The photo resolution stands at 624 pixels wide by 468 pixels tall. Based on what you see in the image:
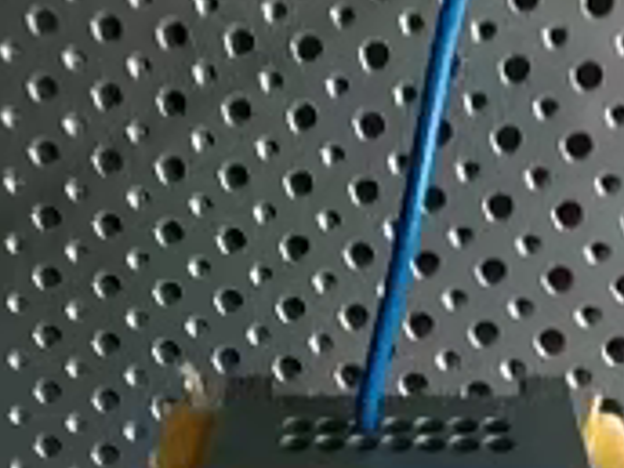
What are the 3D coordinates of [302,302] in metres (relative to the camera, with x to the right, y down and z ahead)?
(-0.003, 0.022, 0.342)

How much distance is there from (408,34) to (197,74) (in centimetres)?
6.4

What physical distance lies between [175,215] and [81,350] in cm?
5.7

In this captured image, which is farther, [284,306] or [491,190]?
[284,306]

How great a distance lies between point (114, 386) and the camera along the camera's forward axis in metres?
0.359

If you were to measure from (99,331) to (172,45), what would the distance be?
0.095 meters

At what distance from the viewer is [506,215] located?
1.055ft

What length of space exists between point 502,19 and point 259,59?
71 mm

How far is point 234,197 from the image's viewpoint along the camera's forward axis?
1.096 ft

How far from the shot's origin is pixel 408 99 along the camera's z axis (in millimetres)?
320

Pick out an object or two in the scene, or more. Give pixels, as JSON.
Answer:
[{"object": "connector", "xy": [397, 462]}, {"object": "blue cable", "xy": [426, 154]}]

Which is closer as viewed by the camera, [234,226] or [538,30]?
[538,30]

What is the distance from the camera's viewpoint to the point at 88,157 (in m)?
0.341

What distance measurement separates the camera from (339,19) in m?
0.317

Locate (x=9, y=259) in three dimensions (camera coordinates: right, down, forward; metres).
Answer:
(-0.096, 0.008, 0.356)

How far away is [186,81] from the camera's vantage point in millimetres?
329

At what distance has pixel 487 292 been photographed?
32.4 centimetres

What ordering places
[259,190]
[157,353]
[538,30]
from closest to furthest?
1. [538,30]
2. [259,190]
3. [157,353]
